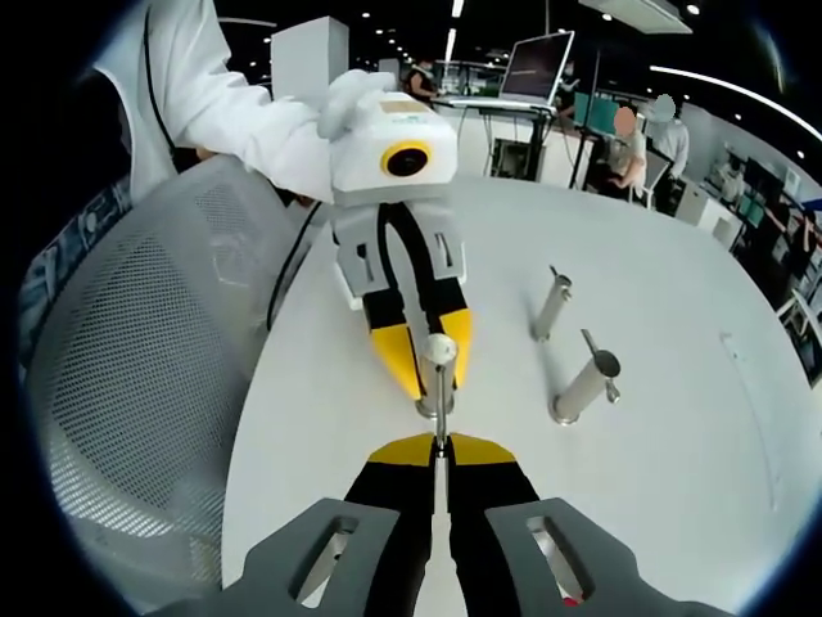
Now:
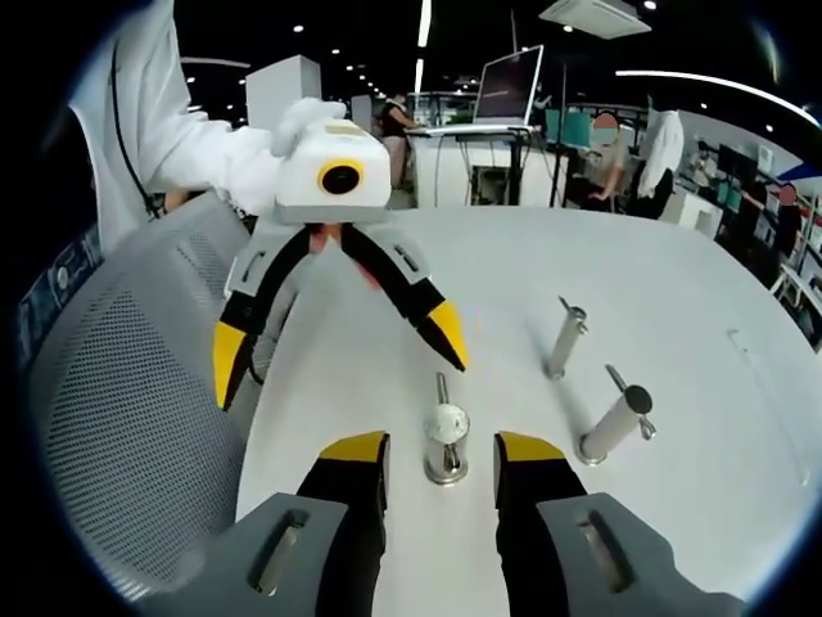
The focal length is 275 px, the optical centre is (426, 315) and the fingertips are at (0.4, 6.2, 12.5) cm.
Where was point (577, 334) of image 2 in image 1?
[562, 301]
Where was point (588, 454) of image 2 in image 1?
[561, 413]
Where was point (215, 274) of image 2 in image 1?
[239, 220]
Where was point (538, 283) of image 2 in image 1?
[541, 251]
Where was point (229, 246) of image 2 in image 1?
[254, 196]
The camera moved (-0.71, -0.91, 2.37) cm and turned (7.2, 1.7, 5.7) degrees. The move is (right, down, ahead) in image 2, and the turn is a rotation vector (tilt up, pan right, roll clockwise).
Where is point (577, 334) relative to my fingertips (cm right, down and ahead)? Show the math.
Match in image 1: (562, 301)
Lens distortion: too large to triangulate
Depth ≈ 16.2 cm
Right of the camera ≈ 10.0 cm
Down from the camera ≈ 1.3 cm
From the fingertips = (right, down, depth) − fingertips = (10.0, 1.3, 16.2) − (0.4, 6.2, 12.5) = (9.6, -4.9, 3.7) cm
Would closing now pinch that exact spot? no
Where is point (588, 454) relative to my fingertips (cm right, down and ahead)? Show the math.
Match in image 1: (561, 413)
Lens distortion: too large to triangulate
Depth ≈ 13.3 cm
Right of the camera ≈ 10.1 cm
Down from the camera ≈ 8.7 cm
From the fingertips = (right, down, depth) − fingertips = (10.1, 8.7, 13.3) − (0.4, 6.2, 12.5) = (9.7, 2.5, 0.8) cm
Would closing now pinch that exact spot? no
